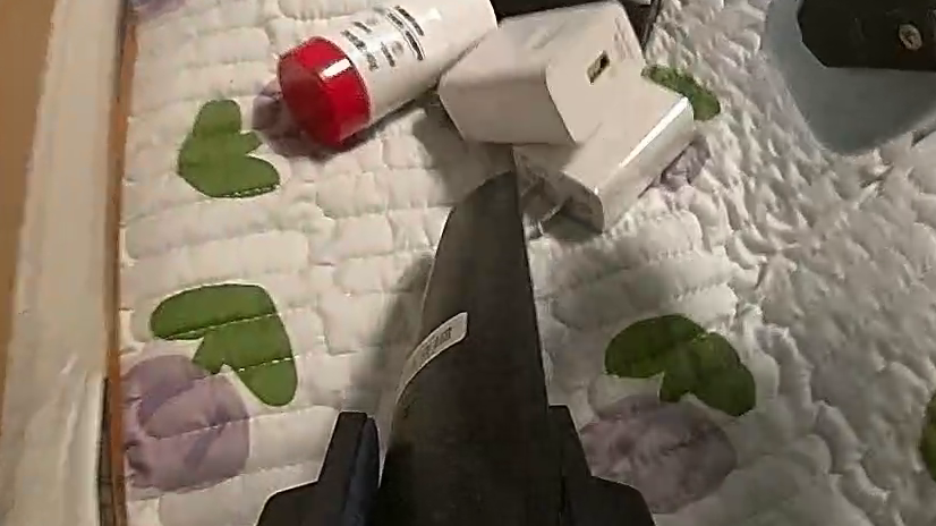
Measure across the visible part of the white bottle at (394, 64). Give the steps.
Physical span ≈ 3.4 cm
Opposite edges: (364, 14), (415, 98)
Span in the image = √((415 - 364)² + (98 - 14)²) = 98 px
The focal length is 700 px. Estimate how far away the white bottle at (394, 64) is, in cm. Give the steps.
Distance = focal length · physical span / span in the image = 700 · 3.4 / 98 = 24.3 cm
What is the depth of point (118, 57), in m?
0.216
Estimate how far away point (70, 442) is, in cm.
13.7
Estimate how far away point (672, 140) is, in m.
0.226
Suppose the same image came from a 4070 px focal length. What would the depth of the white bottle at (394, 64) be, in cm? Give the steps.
Distance = focal length · physical span / span in the image = 4070 · 3.4 / 98 = 141.2 cm
